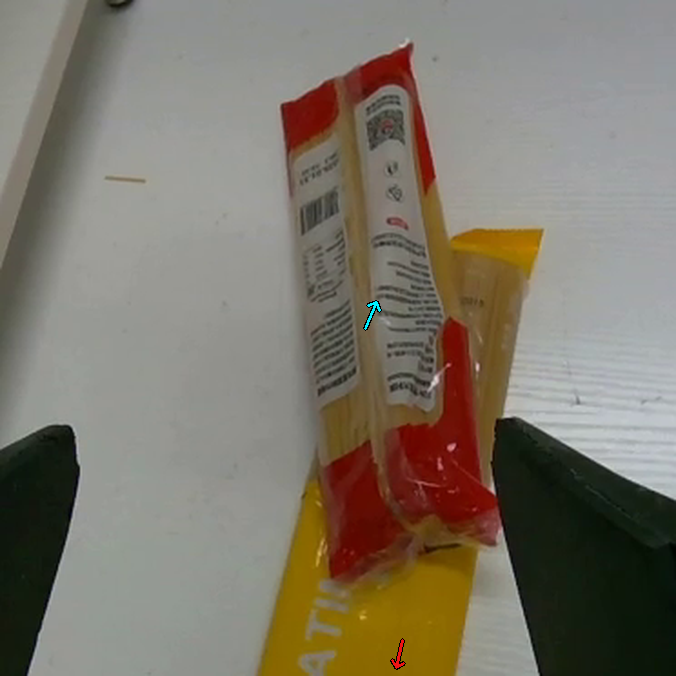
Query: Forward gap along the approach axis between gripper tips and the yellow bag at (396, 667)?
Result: 10 millimeters
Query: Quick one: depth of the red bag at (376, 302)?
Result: 323 millimeters
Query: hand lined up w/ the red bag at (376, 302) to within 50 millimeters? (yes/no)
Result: no
